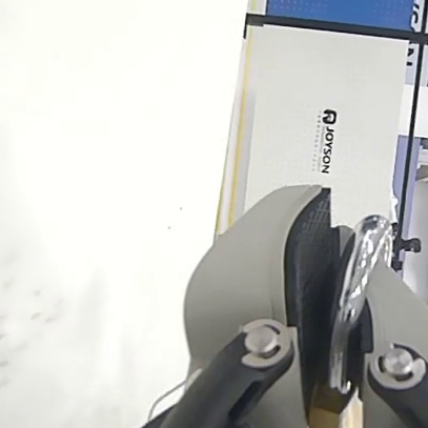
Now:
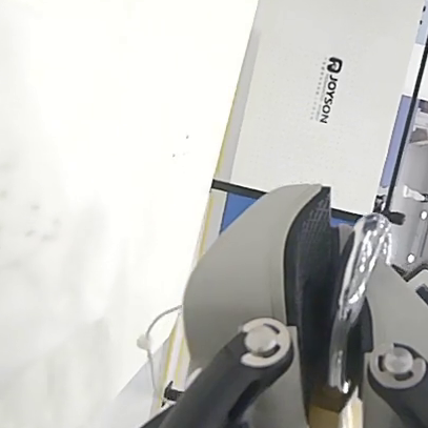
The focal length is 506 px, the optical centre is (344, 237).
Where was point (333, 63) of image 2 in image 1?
[328, 115]
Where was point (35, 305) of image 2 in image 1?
[45, 382]
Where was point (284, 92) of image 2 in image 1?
[284, 148]
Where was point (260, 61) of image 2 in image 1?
[258, 122]
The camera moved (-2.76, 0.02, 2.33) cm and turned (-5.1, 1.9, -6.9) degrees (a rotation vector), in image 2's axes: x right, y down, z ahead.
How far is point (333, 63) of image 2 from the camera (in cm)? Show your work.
Match in image 1: (328, 115)
Lens distortion: small
With the camera's turn undone = (328, 115) rotated by (5.1, -1.9, 6.9) degrees = (329, 64)
Disparity in x = 329 − 333 = -4 px, too small to triangulate
Estimated depth ≈ 301.2 cm
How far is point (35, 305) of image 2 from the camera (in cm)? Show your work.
Match in image 1: (45, 382)
Lens distortion: too large to triangulate
Estimated depth ≈ 29.2 cm
